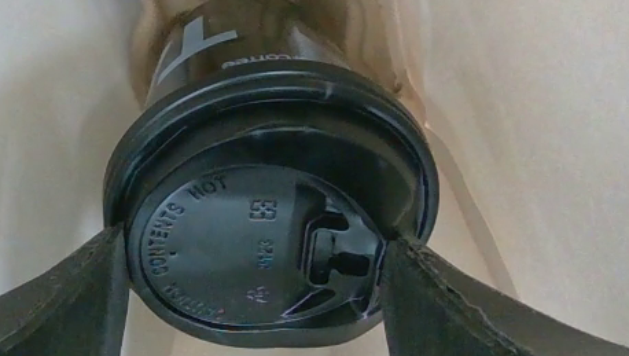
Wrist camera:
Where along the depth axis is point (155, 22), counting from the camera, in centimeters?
22.1cm.
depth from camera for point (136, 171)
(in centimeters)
13.5cm.
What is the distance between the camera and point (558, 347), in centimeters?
7.8cm.
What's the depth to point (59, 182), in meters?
0.271m.
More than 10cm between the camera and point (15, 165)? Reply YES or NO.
YES.
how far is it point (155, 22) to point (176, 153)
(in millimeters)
108mm.
